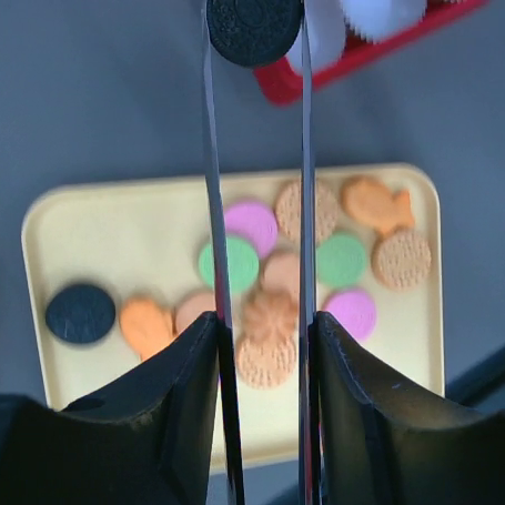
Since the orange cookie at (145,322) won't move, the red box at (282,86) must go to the left in the image to meet it.
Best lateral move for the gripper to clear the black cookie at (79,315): right.
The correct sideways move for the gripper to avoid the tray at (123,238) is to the right.
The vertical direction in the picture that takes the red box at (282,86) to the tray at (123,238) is down.
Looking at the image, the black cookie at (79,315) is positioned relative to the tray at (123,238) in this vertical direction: down.
